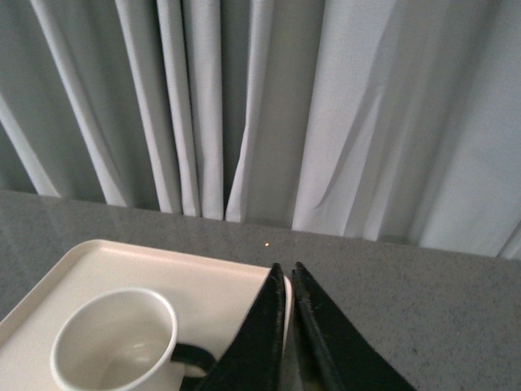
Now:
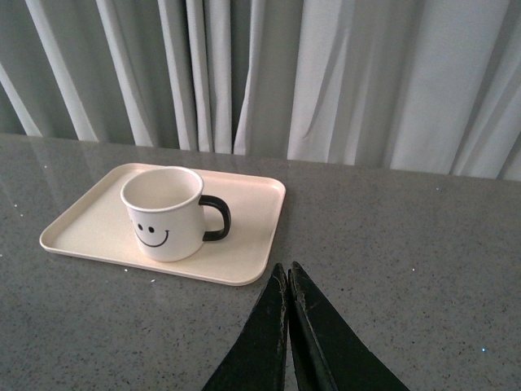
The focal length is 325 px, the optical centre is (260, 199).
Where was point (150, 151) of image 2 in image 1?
[122, 213]
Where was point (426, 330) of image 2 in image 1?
out of view
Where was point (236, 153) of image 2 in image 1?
[229, 220]
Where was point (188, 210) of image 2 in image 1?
[151, 380]
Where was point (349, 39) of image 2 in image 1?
[383, 99]
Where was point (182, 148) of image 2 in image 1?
[163, 210]
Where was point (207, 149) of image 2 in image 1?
[193, 213]
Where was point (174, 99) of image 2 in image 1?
[151, 157]
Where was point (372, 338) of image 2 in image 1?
out of view
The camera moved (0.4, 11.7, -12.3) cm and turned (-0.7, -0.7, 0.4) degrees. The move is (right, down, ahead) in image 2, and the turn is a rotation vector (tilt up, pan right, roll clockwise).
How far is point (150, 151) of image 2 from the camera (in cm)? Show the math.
Same point in image 1: (122, 213)
Lens distortion: small
Corrected for the turn = (122, 213) rotated by (0.7, 0.7, -0.4) degrees = (127, 210)
Disparity in y = 210 - 151 = 59 px
Pixels from centre = 210 - 199 = 11 px
Depth = (focal length * move down - pixels from centre * move ahead) / disparity = (325 * 11.7 - 11 * (-12.3)) / 59 = (3802.5 - (-135.3)) / 59 = 3937.8 / 59 = 66.7 cm
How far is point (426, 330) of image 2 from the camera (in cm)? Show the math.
Same point in image 1: out of view, so can't triangulate
Estimated depth ≈ 32.5 cm
